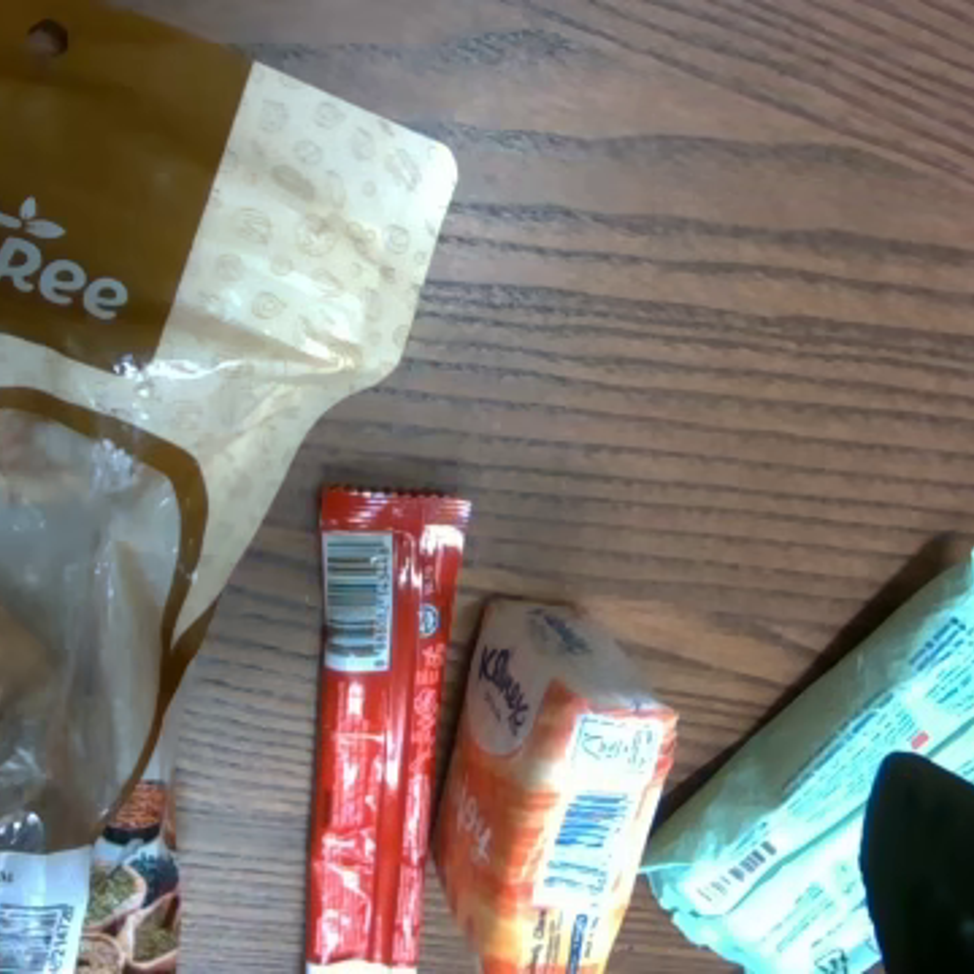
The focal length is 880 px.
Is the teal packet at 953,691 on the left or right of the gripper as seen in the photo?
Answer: right
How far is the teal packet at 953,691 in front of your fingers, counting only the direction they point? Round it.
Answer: about 0.11 m
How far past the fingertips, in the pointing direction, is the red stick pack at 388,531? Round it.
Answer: about 0.10 m
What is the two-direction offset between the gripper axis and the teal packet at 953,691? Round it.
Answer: right 0.14 m, down 0.07 m
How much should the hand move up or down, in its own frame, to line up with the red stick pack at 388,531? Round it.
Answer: down 0.02 m
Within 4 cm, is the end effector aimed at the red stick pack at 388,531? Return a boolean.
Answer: true
